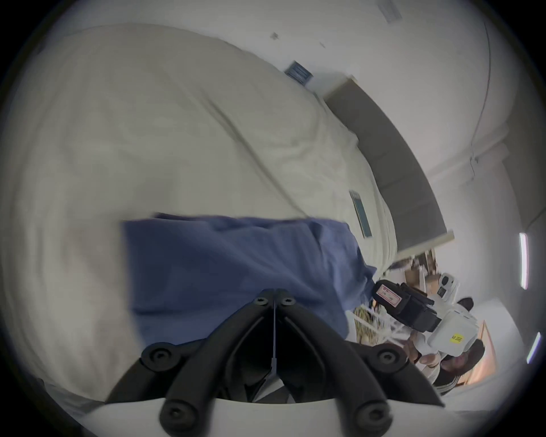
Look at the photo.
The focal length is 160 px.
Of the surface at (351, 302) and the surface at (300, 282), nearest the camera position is the surface at (300, 282).
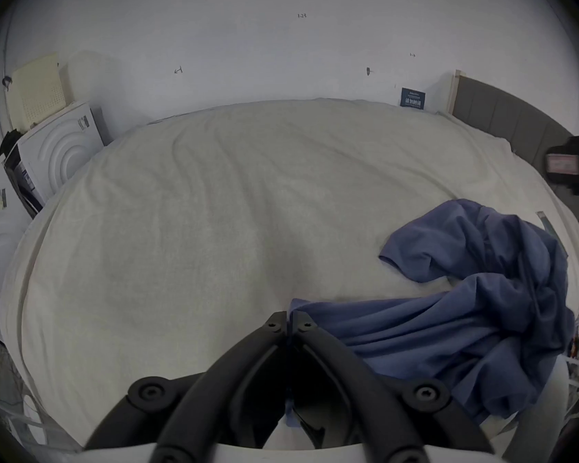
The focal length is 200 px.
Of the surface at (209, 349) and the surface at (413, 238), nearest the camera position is the surface at (209, 349).
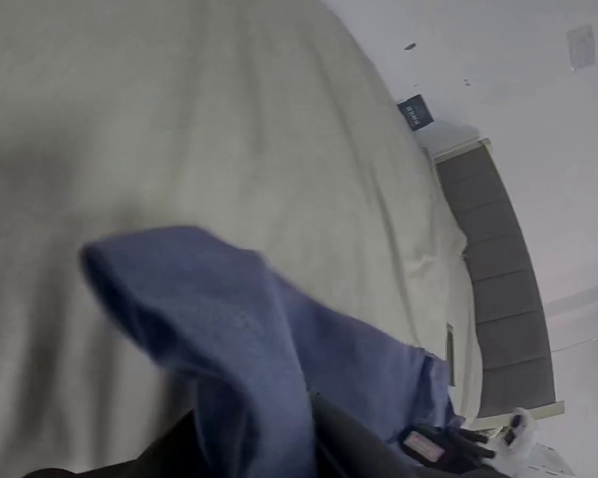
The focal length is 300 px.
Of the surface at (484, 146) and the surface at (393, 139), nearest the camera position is the surface at (393, 139).
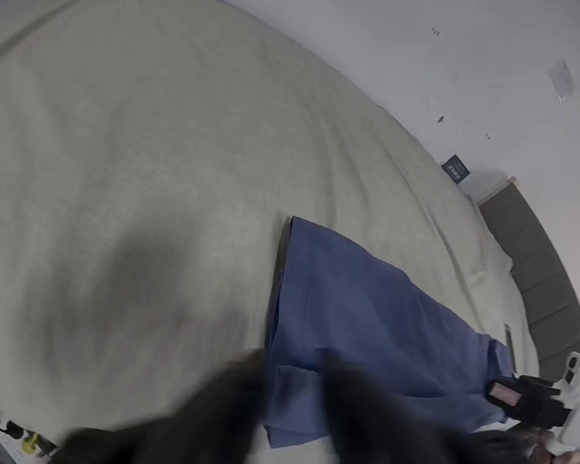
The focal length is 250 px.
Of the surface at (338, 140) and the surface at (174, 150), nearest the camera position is the surface at (174, 150).
